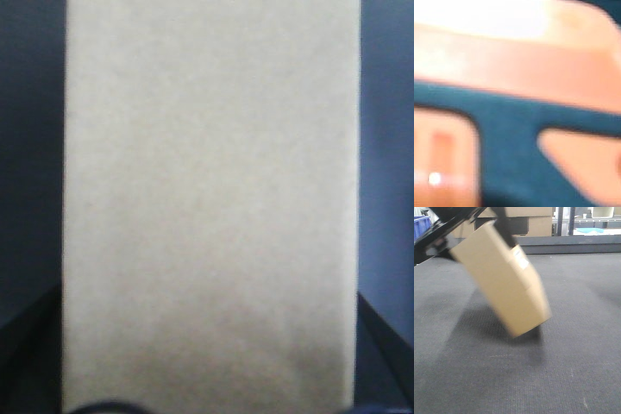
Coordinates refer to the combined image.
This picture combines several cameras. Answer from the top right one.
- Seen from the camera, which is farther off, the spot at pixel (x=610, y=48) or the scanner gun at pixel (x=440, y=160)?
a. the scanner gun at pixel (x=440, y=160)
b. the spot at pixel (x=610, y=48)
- b.
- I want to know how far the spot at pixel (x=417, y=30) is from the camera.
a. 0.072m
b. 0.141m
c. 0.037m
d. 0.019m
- a.
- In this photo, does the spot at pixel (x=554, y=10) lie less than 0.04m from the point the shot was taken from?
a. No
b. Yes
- a.
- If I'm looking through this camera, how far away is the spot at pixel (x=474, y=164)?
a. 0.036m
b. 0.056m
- b.
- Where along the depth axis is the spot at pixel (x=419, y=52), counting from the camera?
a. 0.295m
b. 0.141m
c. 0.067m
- c.
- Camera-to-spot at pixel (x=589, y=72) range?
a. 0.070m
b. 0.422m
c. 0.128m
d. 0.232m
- a.
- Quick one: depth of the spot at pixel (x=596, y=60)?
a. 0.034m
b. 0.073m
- b.
